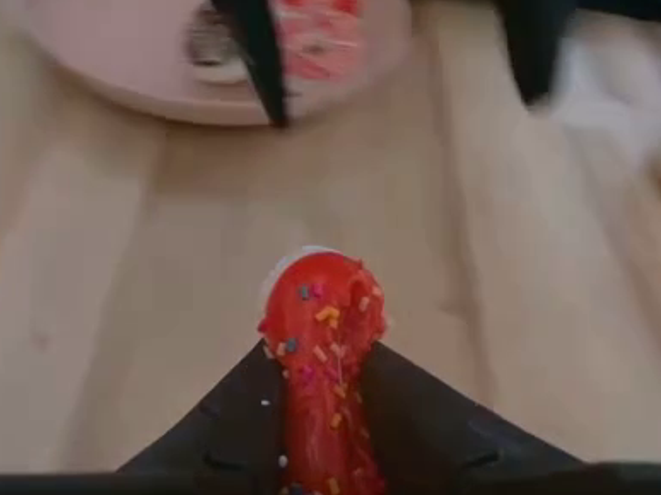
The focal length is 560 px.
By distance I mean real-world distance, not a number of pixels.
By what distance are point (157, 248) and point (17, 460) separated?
0.088 metres

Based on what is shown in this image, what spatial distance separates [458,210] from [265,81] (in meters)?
0.123

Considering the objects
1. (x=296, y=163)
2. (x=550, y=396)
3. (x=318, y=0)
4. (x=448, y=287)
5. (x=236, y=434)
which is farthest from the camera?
(x=318, y=0)

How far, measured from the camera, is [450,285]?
0.228 meters

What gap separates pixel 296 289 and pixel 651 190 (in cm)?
25.7

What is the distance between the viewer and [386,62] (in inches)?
11.19

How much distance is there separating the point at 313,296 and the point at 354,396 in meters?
0.019

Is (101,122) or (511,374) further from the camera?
(101,122)

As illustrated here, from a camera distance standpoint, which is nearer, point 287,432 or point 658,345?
point 287,432

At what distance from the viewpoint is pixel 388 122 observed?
285 millimetres

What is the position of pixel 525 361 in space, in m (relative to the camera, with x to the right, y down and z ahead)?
(0.072, 0.042, 0.213)

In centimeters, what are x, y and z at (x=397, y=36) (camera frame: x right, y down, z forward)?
(3.4, -11.0, 29.9)

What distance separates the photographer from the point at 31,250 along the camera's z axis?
0.645 ft

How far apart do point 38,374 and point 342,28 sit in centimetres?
22.0

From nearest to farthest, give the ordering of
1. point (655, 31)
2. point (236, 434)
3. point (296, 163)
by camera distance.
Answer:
point (236, 434) → point (296, 163) → point (655, 31)

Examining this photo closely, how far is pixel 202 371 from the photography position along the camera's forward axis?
0.598 feet

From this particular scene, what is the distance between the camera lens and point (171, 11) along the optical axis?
0.955ft

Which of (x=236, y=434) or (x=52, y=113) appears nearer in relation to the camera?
(x=236, y=434)

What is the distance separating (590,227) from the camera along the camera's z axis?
0.267 metres

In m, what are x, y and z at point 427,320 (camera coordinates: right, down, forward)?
(0.036, 0.028, 0.215)

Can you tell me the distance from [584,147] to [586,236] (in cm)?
6.5

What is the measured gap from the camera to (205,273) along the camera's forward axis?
20.6cm

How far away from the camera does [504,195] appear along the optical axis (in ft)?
0.881
